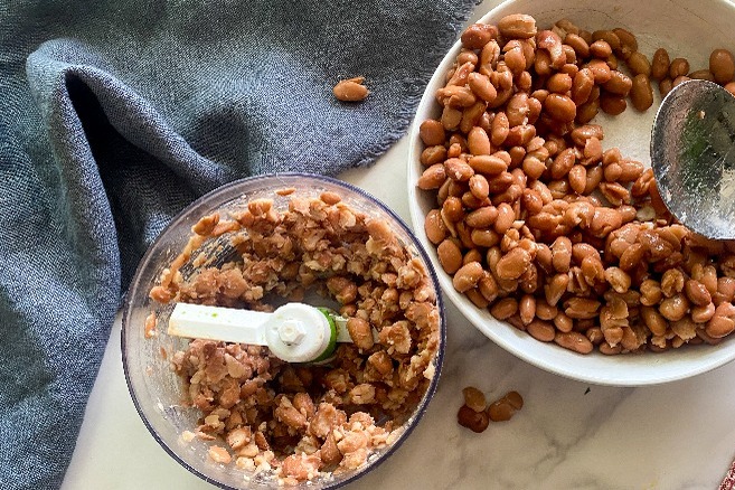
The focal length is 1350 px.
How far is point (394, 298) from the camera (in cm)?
57.9
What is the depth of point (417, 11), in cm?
63.3
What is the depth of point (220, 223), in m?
0.59
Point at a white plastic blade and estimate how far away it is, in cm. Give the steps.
Position in the image: (218, 323)
Endpoints: (170, 319), (263, 329)
Apparent span = √((263 − 170)² + (329 − 319)²) = 94 px
Real span ≈ 3.9 cm
Depth = focal length × real span ÷ apparent span = 1350 × 3.9 ÷ 94 = 56.0 cm
